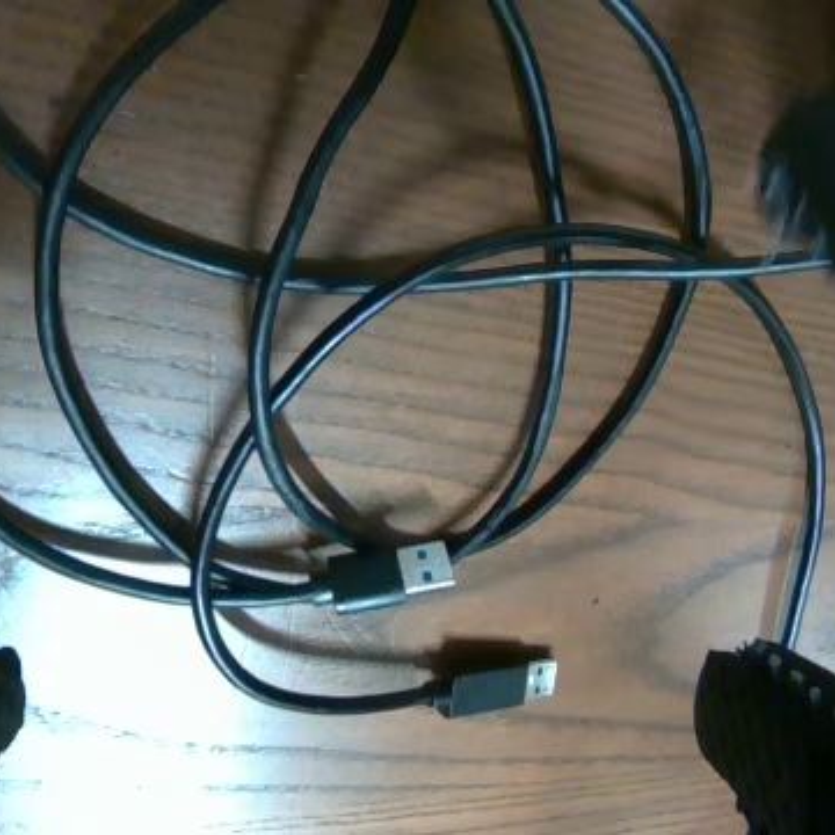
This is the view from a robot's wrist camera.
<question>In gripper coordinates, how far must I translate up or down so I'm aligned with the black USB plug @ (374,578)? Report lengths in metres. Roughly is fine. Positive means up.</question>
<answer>-0.04</answer>
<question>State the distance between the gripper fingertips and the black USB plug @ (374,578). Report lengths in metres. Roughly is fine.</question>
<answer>0.09</answer>
